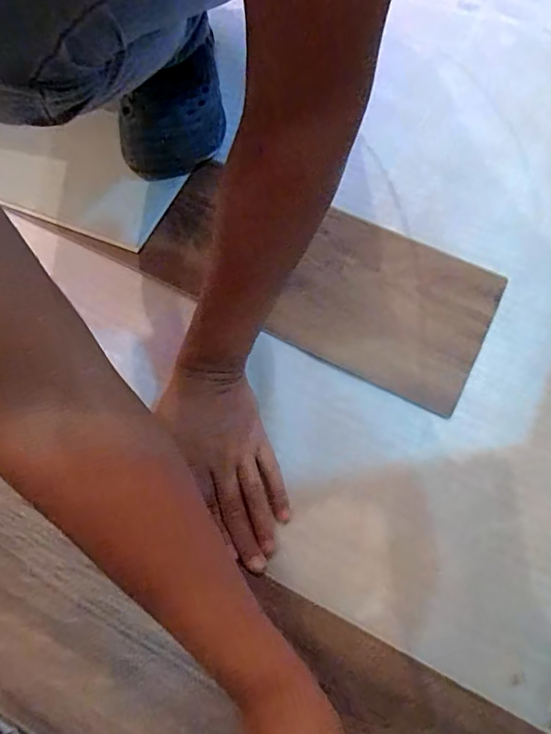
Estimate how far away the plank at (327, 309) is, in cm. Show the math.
Edge pixels: (166, 216), (480, 351)
True size ~ 38.0 cm
Size in the image = sqrt((480 - 166)**2 + (351 - 216)**2) = 342 px
Focal length ~ 500 px
Depth = focal length * true size / size in the image = 500 * 38.0 / 342 = 55.6 cm
